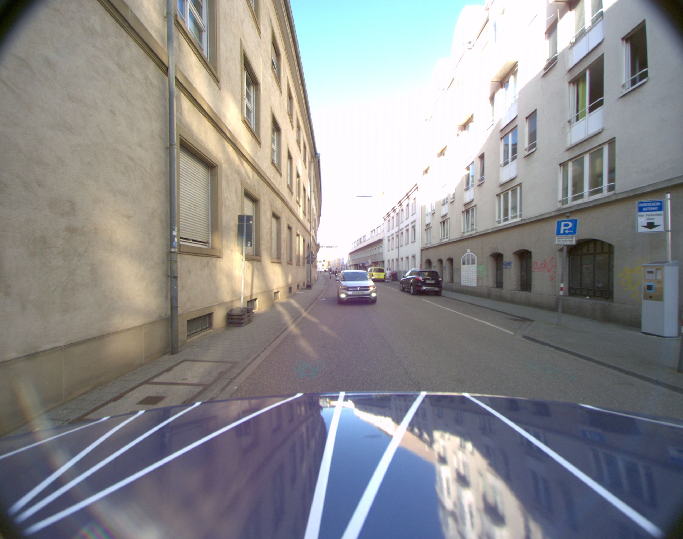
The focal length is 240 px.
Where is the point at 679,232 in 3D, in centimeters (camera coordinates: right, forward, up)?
(753, 536, 88)

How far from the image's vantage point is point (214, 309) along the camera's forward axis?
5769mm

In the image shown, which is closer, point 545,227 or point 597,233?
point 597,233

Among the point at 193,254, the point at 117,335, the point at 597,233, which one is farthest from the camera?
the point at 597,233

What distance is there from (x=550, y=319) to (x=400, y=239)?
74.9ft

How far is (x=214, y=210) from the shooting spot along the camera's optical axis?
5774 millimetres

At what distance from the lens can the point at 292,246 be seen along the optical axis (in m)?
14.4

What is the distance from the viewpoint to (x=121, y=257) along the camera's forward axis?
3.38 meters

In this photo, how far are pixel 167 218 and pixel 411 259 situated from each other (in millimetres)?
24249

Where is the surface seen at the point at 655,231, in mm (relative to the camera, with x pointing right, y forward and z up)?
(7065, 5413, 907)

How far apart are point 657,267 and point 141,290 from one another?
10.8 m

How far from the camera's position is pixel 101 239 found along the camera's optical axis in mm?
3100

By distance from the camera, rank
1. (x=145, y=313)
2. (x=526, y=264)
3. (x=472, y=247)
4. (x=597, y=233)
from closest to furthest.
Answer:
(x=145, y=313) → (x=597, y=233) → (x=526, y=264) → (x=472, y=247)

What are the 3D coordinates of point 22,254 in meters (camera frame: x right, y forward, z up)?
(-3.16, 2.36, 0.18)

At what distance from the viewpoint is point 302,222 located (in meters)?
18.2

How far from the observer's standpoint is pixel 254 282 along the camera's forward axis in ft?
27.2

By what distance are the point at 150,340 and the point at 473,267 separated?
14.7 meters

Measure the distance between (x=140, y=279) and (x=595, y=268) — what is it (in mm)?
11684

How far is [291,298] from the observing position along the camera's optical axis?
44.5 ft

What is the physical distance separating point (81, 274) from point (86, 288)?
0.59 feet

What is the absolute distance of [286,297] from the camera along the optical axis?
12.7 metres

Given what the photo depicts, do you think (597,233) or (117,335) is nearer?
(117,335)

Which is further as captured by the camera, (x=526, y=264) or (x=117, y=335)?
(x=526, y=264)
